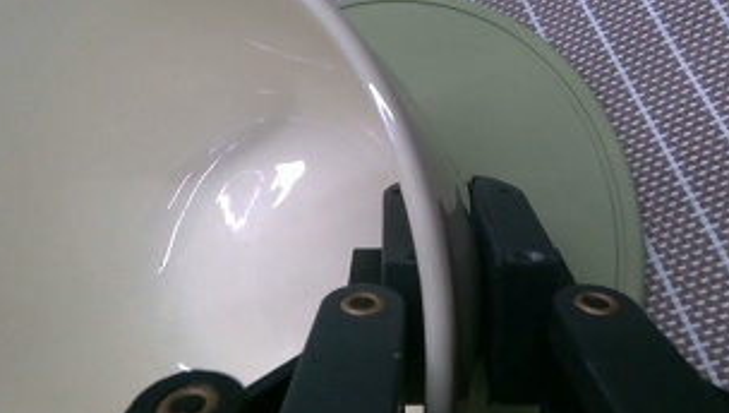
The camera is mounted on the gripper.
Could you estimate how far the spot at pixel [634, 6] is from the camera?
0.126 m

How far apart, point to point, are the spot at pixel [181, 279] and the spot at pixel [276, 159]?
0.054 m

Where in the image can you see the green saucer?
[523, 106]

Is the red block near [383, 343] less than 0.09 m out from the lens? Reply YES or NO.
no red block in this image

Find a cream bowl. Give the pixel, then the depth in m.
[140, 200], 0.190 m

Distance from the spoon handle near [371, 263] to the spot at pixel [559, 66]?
spoon handle not visible

